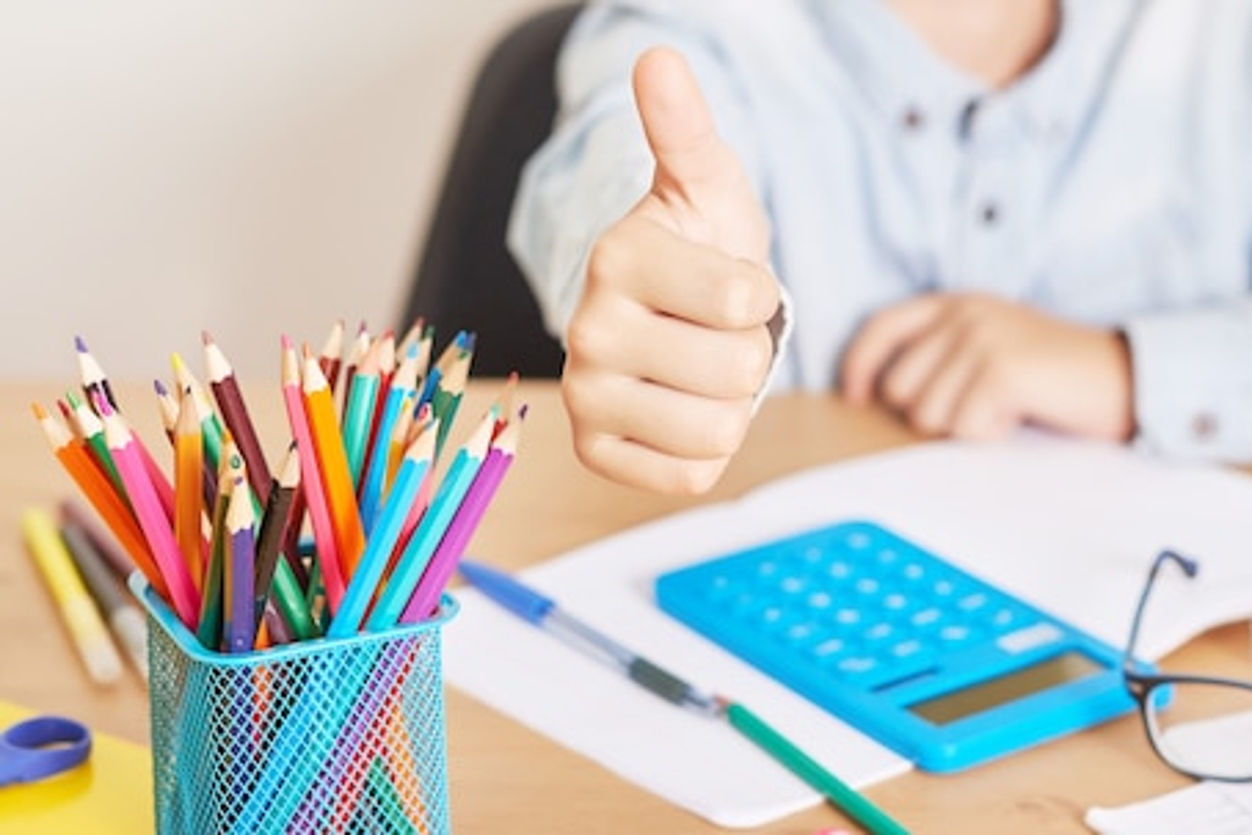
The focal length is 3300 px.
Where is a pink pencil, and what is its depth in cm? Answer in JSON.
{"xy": [313, 480], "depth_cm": 95.7}
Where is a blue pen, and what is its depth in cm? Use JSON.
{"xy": [586, 637], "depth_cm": 119.5}
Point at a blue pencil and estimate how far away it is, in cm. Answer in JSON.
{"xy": [431, 527], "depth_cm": 96.2}
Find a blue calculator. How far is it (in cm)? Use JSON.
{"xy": [903, 643], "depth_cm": 118.4}
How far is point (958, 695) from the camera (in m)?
1.16
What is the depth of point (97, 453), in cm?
95.8
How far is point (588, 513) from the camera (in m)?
1.34
